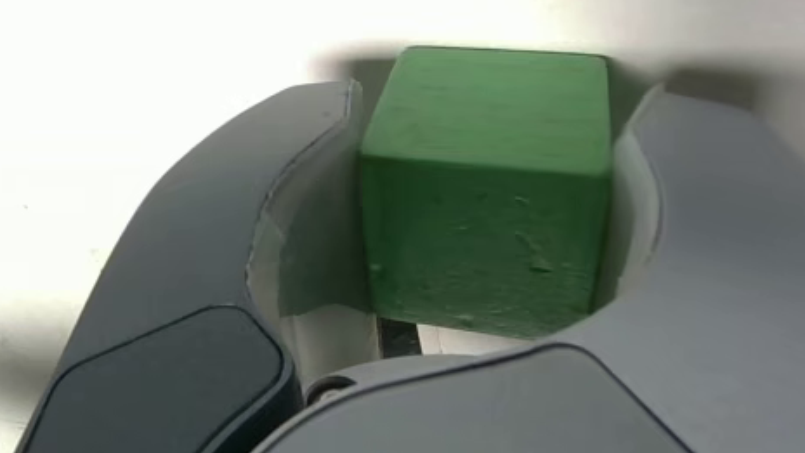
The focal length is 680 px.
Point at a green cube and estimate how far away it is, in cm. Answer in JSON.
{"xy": [484, 167], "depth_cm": 10.3}
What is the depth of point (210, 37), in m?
0.15
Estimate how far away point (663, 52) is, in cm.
12.8
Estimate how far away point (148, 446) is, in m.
0.06
